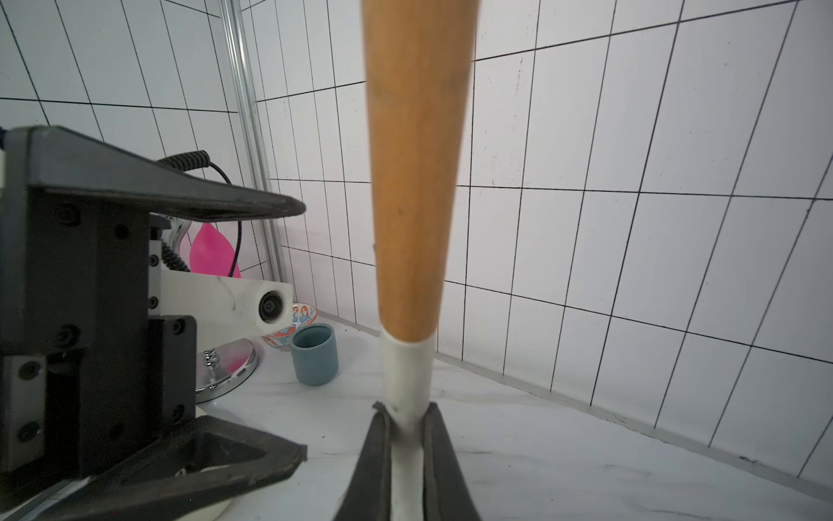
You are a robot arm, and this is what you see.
[request] From this photo, how wide is the blue cup at pixel x=313, y=335?
Options: 10.0cm | 7.0cm | 20.2cm | 14.2cm
[reply] 7.0cm
[request] How long would a straight line from the blue cup at pixel x=313, y=335 to the wooden handle at pixel x=418, y=33 be?
Options: 53.3cm | 26.0cm
[reply] 53.3cm
